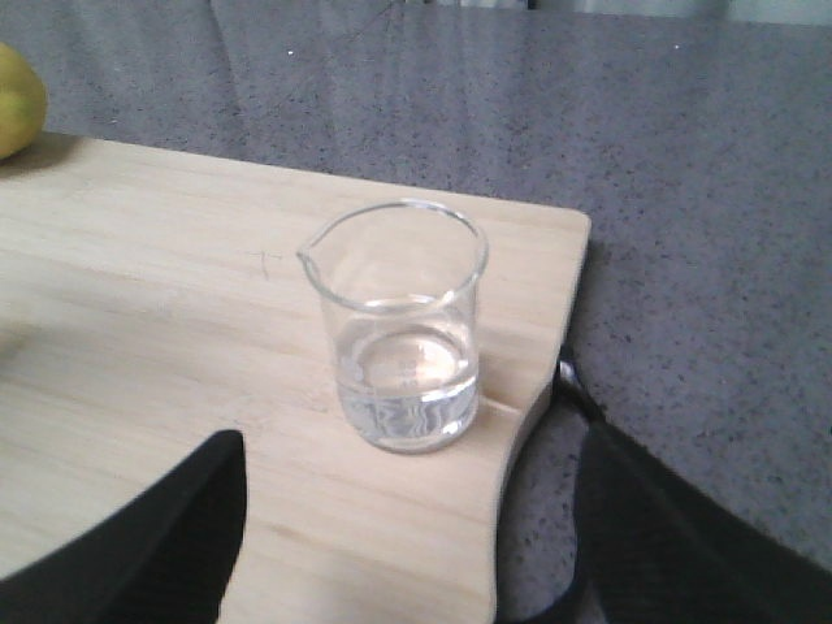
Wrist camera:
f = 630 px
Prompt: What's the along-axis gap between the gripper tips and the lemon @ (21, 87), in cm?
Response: 24.0

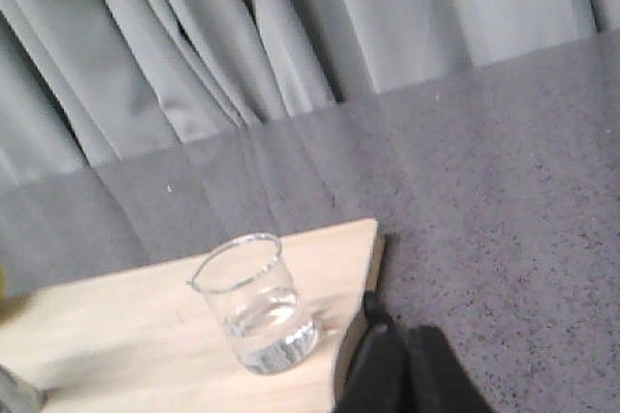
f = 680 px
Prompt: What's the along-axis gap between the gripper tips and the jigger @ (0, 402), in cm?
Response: 21.8

